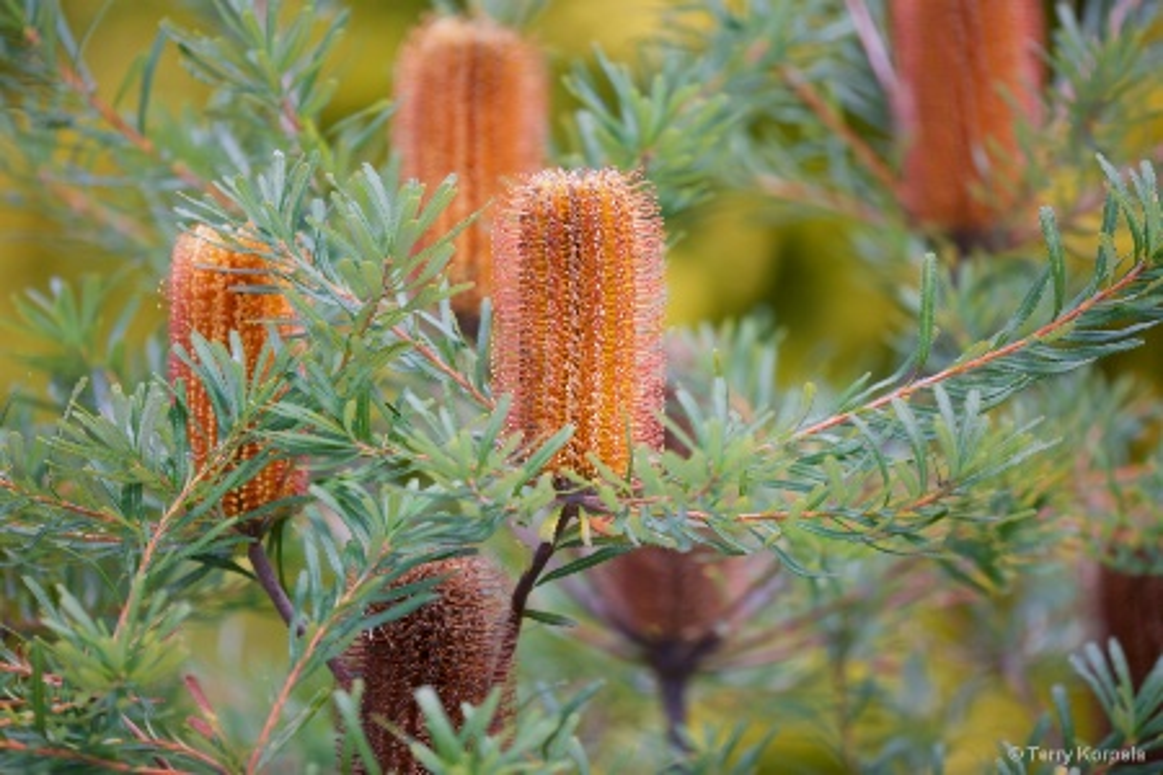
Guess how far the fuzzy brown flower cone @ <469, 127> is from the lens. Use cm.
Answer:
95.3cm
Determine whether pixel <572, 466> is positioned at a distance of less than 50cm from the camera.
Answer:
no
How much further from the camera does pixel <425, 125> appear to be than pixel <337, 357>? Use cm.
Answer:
21.3cm
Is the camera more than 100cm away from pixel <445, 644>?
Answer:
no
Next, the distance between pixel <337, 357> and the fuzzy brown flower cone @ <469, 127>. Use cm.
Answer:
23.7cm
